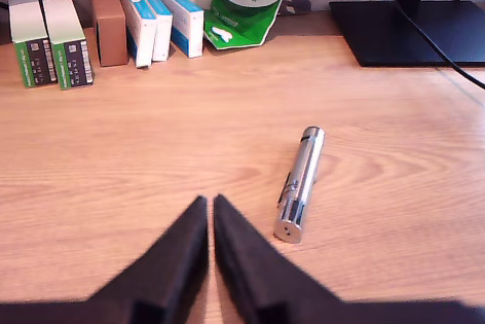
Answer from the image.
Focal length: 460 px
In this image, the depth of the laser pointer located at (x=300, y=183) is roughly 310 millimetres.
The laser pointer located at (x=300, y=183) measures 17 millimetres across.
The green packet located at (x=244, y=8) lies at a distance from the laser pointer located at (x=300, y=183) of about 325 millimetres.
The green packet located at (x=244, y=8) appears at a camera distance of 582 millimetres.
